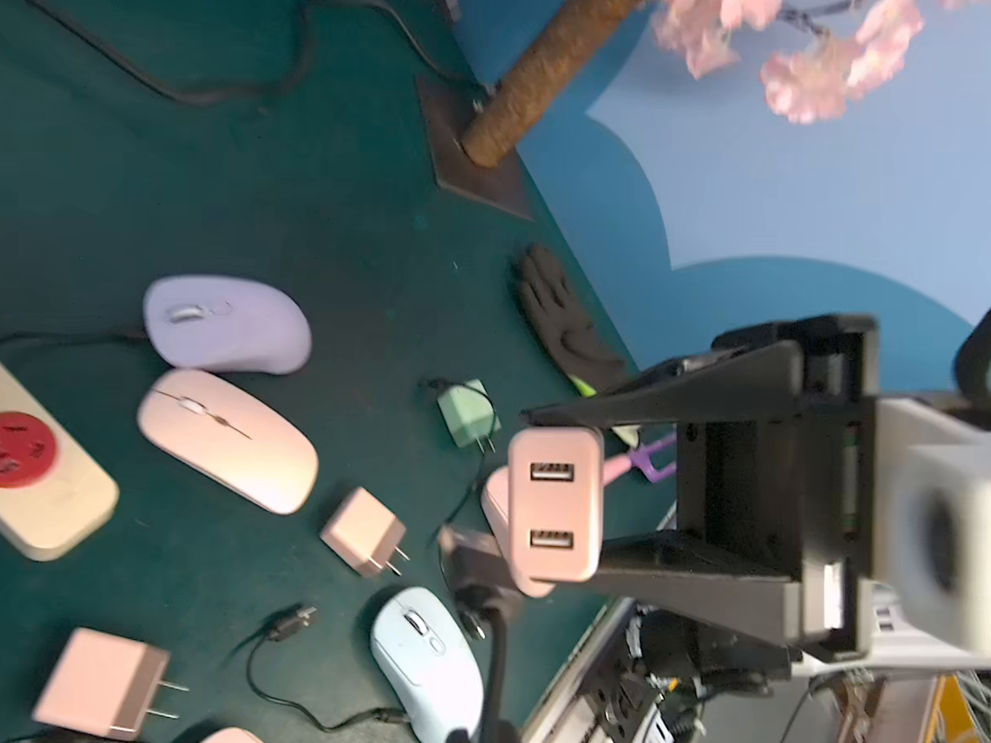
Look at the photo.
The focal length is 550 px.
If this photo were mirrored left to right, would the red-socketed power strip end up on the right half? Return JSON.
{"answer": "yes"}
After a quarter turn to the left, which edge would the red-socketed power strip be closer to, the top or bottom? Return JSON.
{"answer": "bottom"}
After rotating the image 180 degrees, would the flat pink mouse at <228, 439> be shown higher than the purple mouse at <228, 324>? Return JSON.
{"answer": "yes"}
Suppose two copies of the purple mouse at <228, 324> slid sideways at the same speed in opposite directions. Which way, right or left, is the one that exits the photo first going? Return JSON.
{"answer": "left"}
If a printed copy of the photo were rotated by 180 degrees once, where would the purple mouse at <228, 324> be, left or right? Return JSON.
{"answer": "right"}
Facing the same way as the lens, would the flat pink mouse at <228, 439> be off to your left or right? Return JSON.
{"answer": "left"}
